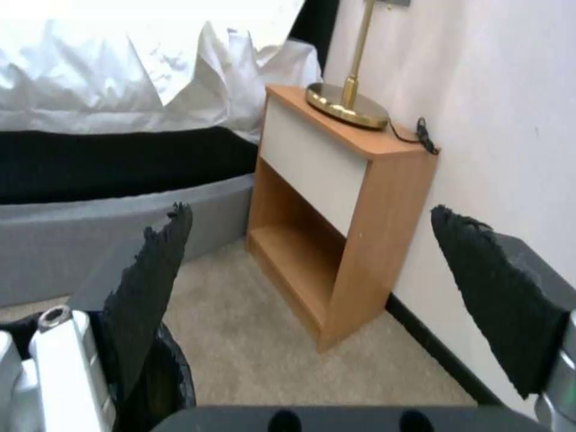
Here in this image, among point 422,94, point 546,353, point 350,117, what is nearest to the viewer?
point 546,353

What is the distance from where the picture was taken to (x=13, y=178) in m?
0.602

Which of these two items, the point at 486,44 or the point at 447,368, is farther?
the point at 447,368

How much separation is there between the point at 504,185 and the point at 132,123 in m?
0.896

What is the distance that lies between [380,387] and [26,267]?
34.38 inches

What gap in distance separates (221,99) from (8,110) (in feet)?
1.331

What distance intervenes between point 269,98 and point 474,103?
0.538 metres

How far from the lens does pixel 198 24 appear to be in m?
0.597

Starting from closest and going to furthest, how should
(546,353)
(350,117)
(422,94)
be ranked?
(546,353), (350,117), (422,94)

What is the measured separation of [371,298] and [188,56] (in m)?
0.687

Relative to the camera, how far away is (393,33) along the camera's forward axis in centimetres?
89.0

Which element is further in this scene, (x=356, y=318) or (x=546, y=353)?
(x=356, y=318)

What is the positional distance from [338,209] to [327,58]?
59.1cm

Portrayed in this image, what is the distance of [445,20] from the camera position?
77.5 cm

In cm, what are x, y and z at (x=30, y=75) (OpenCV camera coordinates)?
(-47.4, -19.5, 53.1)

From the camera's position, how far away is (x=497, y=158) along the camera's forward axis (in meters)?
0.714

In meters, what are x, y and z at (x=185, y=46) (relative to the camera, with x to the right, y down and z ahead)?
(-0.215, -0.267, 0.606)

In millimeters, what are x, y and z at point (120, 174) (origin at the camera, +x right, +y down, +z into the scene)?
(-418, -78, 720)

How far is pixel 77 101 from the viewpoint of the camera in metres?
0.592

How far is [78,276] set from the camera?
713 millimetres

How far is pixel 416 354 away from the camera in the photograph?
87.2cm

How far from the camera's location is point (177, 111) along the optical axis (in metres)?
0.703

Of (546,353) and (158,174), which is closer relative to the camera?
(546,353)
